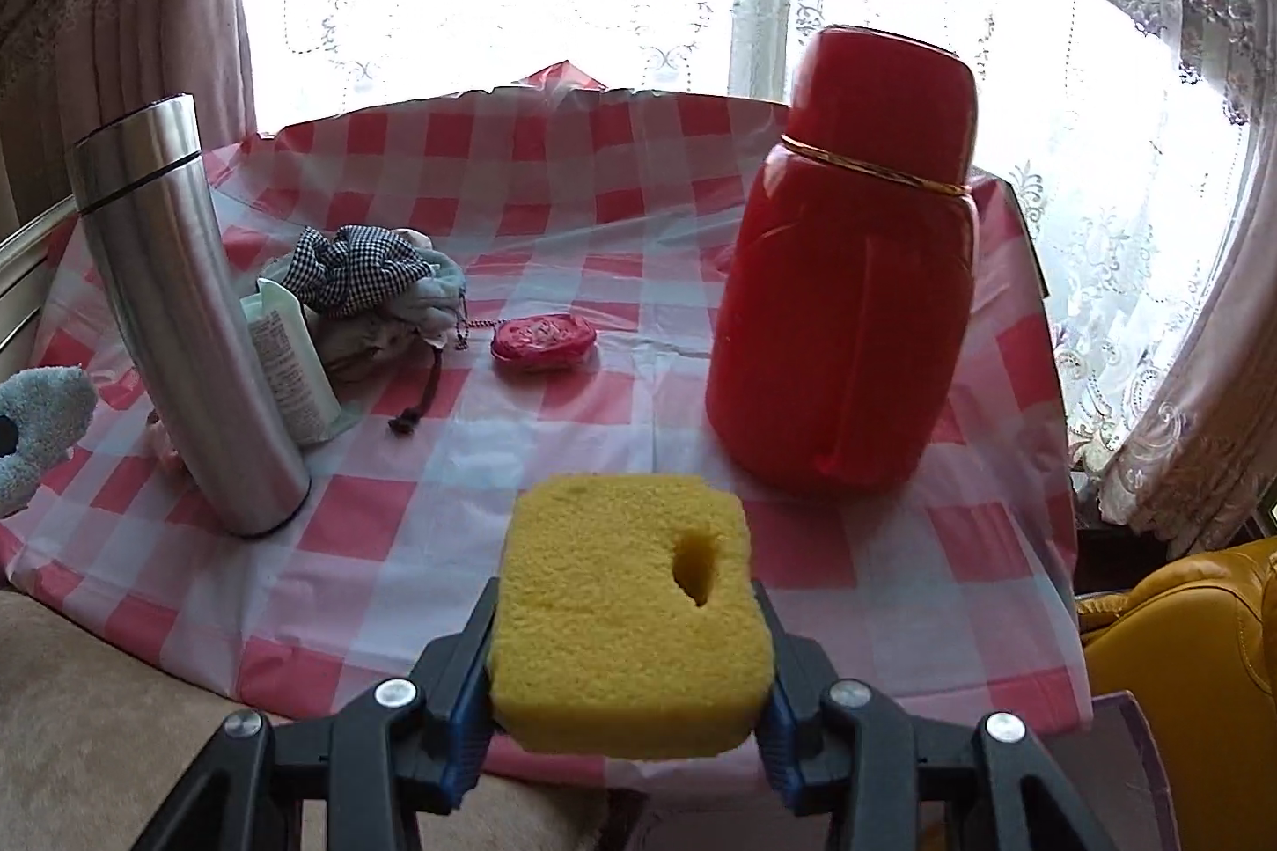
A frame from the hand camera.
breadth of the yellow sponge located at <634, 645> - 5 centimeters
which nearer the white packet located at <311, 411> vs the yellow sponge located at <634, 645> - the yellow sponge
